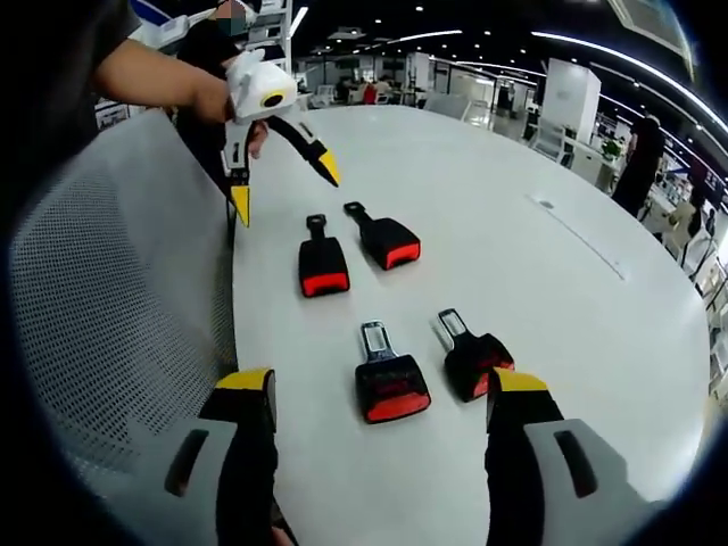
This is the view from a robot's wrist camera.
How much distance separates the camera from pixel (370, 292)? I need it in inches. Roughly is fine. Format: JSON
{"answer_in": 10}

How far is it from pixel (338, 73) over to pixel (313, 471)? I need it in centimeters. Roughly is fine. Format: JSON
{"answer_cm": 517}

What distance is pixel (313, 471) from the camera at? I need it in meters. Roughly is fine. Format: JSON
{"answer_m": 0.12}

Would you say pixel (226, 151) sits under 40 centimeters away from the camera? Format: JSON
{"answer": true}

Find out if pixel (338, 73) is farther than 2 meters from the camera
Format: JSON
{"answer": true}

